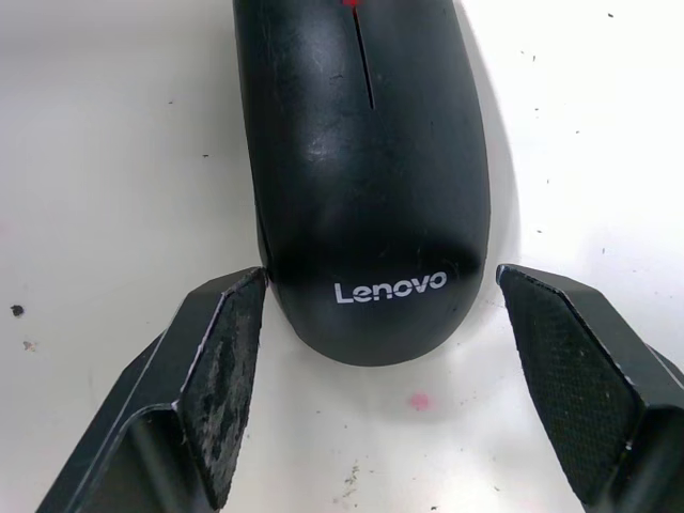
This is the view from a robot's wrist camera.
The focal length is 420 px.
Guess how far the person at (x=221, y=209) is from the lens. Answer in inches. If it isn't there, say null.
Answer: null
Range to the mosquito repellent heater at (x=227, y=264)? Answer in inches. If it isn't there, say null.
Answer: null
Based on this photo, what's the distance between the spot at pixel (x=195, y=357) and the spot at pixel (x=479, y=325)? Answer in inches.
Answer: 3.3
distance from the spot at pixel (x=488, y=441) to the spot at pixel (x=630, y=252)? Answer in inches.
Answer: 2.8
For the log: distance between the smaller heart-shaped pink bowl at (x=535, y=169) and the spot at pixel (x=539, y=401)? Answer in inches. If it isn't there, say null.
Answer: null
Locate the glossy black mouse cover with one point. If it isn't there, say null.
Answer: (x=370, y=192)
